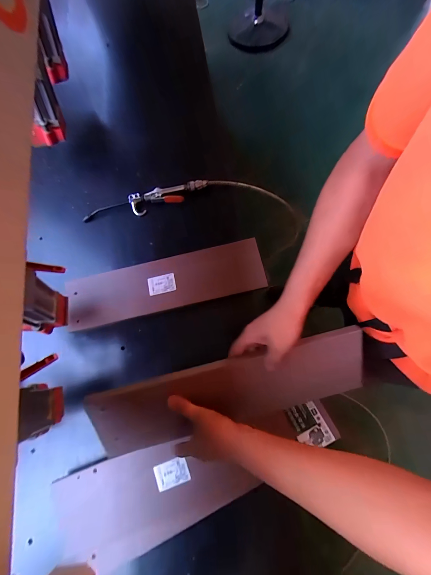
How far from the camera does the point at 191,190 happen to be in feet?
2.155

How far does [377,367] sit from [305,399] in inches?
7.59

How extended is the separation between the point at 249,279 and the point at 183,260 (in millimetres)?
157

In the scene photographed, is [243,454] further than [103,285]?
No

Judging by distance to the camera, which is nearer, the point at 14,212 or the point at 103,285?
the point at 14,212

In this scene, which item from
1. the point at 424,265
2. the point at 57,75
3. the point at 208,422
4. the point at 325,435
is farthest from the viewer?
the point at 57,75

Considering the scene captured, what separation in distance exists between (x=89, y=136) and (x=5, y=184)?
1.365 ft

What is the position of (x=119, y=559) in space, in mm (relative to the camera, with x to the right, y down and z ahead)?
(-162, 459, 440)

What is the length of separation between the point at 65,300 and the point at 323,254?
1.579 feet

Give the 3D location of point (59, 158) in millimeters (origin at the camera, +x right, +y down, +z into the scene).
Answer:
(-383, -315, 642)

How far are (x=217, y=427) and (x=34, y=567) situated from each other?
0.443 m

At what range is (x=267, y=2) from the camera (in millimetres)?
1981

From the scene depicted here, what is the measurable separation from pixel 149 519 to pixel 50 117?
33.03 inches

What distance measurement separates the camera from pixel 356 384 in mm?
451

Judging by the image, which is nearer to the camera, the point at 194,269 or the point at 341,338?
the point at 341,338

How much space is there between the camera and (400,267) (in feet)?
0.913

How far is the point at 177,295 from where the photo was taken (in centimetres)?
57.9

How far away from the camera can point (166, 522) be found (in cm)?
45.4

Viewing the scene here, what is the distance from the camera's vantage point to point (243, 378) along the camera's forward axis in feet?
1.359

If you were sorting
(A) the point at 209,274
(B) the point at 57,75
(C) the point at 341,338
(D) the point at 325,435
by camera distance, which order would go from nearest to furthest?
(C) the point at 341,338 < (D) the point at 325,435 < (A) the point at 209,274 < (B) the point at 57,75

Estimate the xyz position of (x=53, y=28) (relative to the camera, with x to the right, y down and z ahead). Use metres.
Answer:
(-0.400, -0.637, 0.646)

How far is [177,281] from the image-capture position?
1.932 ft

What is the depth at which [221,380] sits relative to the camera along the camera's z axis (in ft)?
1.342
